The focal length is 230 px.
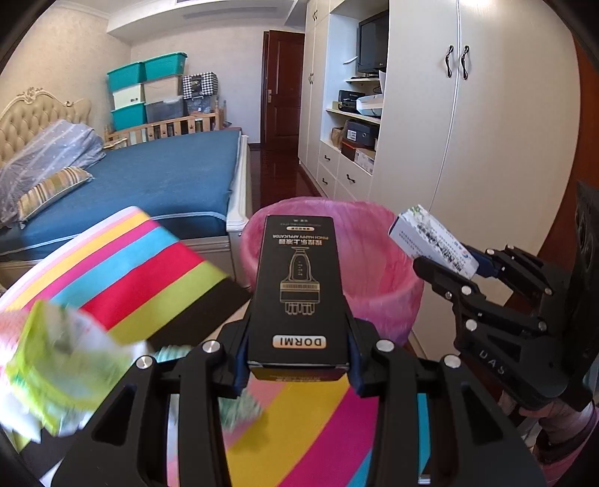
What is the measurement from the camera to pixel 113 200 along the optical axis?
2.226 ft

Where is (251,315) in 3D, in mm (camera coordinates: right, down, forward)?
(-20, 29, 93)

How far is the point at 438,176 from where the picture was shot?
2.230ft

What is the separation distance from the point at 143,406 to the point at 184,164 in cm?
118.4

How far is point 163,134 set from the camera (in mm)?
2458

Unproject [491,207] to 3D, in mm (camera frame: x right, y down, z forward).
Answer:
(542, -110, 475)

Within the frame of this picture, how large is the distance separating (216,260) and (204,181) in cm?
31.0

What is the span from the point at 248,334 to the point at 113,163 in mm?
1741

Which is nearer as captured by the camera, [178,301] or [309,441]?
[309,441]

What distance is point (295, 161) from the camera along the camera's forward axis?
3.133 m

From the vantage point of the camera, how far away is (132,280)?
0.225m

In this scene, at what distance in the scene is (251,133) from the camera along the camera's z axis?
3552 mm

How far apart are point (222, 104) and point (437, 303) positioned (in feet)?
12.919

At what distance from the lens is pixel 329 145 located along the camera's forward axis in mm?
1747

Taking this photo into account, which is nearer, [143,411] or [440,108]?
[143,411]

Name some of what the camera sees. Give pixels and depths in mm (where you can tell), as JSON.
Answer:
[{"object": "pink-lined bin", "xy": [378, 289]}, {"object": "striped table", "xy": [157, 270], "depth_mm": 243}, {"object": "white medicine carton", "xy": [431, 240], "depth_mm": 153}]

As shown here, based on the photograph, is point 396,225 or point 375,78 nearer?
point 396,225

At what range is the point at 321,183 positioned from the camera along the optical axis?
2019 millimetres
